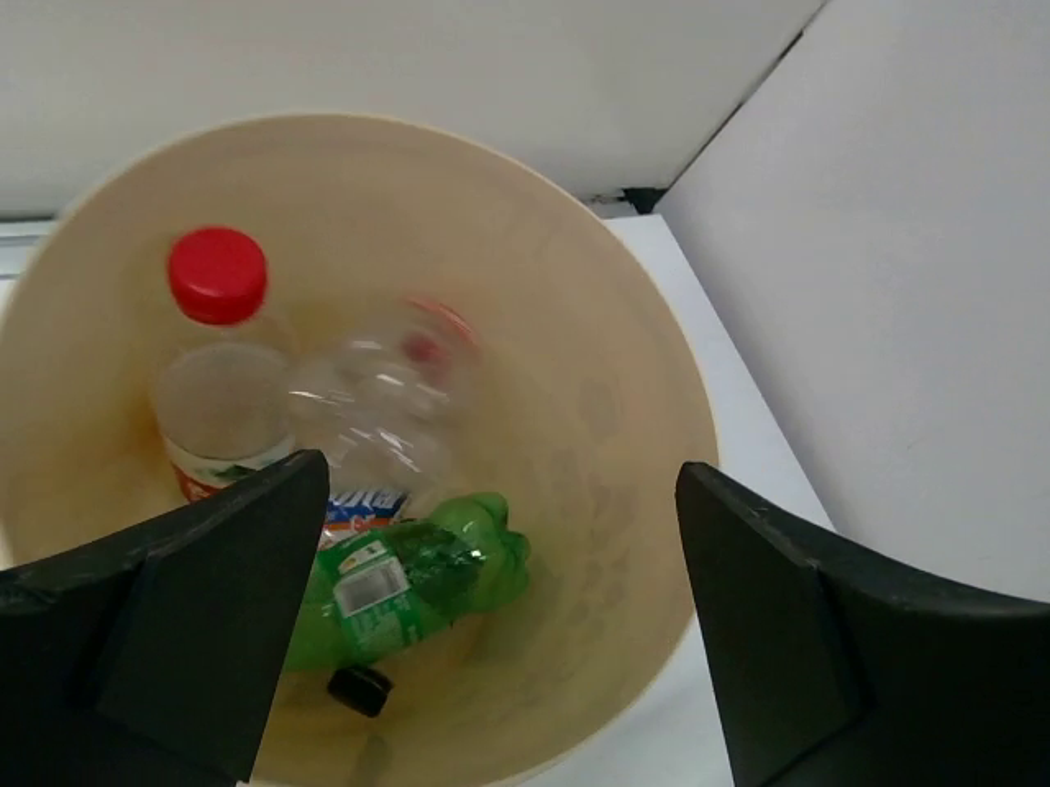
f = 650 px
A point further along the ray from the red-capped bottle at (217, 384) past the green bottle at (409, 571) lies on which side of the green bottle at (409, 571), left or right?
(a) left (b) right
b

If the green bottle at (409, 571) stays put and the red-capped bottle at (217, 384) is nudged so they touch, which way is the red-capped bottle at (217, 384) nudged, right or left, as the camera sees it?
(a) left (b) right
b

